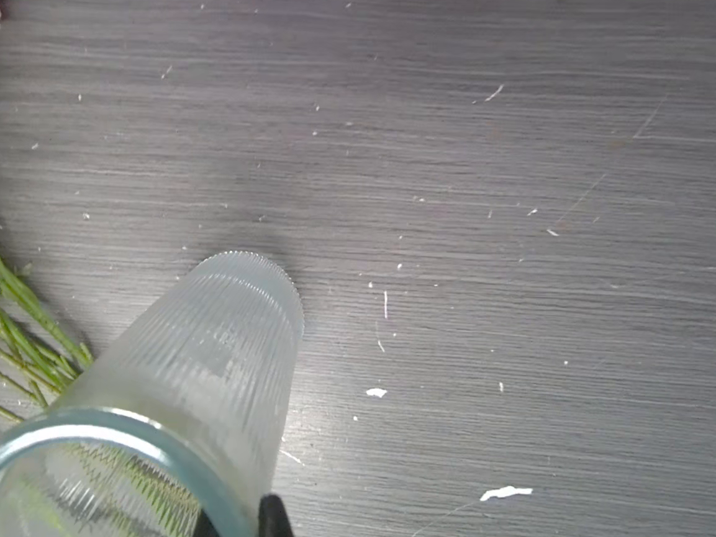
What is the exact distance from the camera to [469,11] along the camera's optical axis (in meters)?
0.28

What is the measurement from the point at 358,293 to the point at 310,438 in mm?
101

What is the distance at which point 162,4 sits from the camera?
0.24 meters

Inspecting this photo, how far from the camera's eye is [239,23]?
0.828 ft

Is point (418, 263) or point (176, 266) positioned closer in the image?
point (176, 266)

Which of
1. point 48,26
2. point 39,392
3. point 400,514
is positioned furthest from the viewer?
point 400,514

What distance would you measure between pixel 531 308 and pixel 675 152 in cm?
11.9

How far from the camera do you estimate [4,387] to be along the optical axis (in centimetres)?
24.2

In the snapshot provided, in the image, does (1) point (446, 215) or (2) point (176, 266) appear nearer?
(2) point (176, 266)

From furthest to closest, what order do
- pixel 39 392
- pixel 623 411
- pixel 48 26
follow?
pixel 623 411, pixel 39 392, pixel 48 26

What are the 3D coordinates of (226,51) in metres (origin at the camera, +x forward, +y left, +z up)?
(0.253, 0.083, 0.127)

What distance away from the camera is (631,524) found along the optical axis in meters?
0.35

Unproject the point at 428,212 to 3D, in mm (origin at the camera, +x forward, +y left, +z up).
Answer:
(291, -40, 33)

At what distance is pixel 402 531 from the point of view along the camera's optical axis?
315mm

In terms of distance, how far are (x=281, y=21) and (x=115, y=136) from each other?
12.5 cm

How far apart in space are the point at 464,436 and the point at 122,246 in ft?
0.86

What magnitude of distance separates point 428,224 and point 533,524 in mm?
211

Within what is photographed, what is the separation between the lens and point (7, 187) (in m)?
0.23

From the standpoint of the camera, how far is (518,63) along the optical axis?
29.3cm

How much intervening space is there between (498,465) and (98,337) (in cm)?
28.9

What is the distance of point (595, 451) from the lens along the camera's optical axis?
1.097ft

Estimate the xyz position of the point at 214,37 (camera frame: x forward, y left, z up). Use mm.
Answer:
(250, 90, 135)
